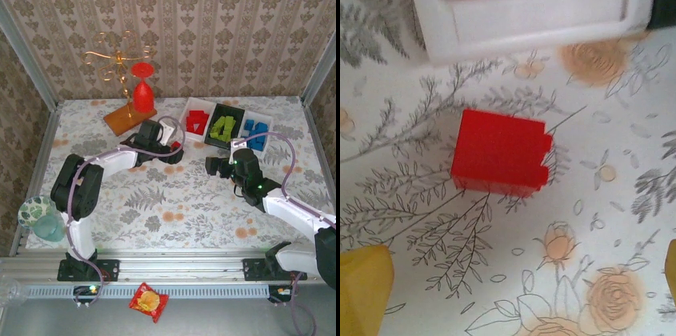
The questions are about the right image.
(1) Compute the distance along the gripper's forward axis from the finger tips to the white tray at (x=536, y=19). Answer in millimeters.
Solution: ~96 mm
